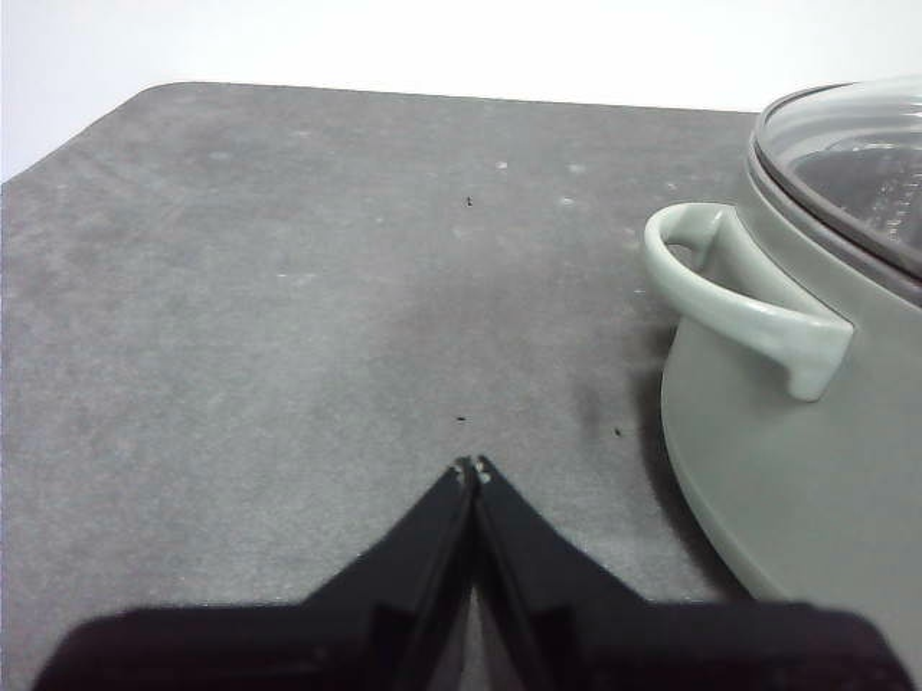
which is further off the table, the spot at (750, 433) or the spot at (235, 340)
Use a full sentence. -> The one that's higher is the spot at (750, 433).
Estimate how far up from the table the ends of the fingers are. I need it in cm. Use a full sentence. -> The tool tip's height over the table is 10.7 cm.
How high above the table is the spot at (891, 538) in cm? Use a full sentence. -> The spot at (891, 538) is 7.6 cm above the table.
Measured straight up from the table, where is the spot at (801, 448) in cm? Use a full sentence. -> Relative to the table, the height of the spot at (801, 448) is 7.9 cm.
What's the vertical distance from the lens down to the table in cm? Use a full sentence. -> The lens's height over the table is 20.7 cm.
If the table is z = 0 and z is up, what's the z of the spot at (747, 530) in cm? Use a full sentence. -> The spot at (747, 530) is 4.0 cm above the table.
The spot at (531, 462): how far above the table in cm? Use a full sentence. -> The spot at (531, 462) is 0.0 cm above the table.
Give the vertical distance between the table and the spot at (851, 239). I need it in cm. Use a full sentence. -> The spot at (851, 239) is 13.6 cm above the table.
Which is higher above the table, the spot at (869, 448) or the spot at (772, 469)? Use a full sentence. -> Of the spot at (869, 448) and the spot at (772, 469), the spot at (869, 448) is higher.
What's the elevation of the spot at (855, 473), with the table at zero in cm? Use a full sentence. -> Measured up from the table, the spot at (855, 473) is at 8.4 cm.
